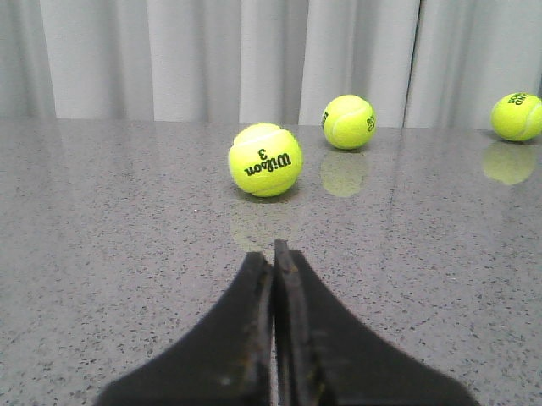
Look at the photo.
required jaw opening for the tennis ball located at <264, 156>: 69 mm
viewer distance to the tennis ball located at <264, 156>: 369 mm
